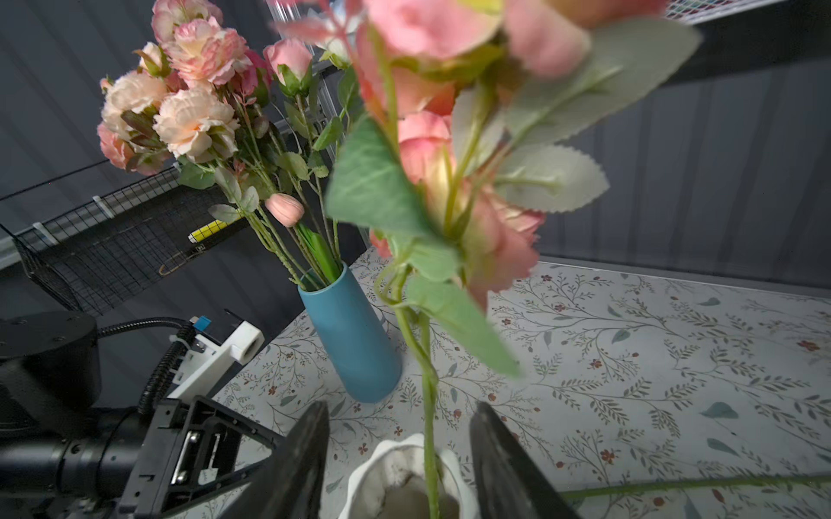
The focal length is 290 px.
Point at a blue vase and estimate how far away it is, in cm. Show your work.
Position in the image: (365, 357)
Endpoints: (326, 351), (380, 322)
Size in pixels = sqrt((380 - 326)**2 + (351 - 322)**2) = 61 px
True size ~ 8.3 cm
Distance = focal length * true size / size in pixels = 290 * 8.3 / 61 = 39.5 cm
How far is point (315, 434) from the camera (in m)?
0.080
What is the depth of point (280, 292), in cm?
74.6
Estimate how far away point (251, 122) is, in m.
0.354
